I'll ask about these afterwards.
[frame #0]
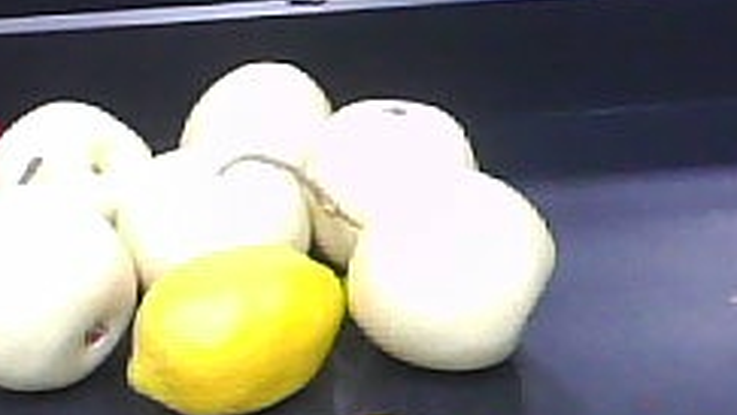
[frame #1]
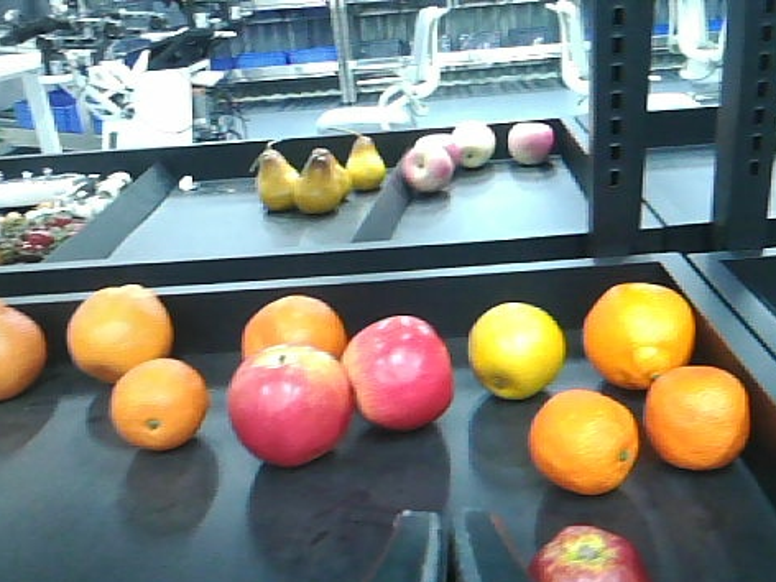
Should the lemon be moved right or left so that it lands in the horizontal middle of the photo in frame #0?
Right.
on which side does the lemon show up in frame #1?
Right.
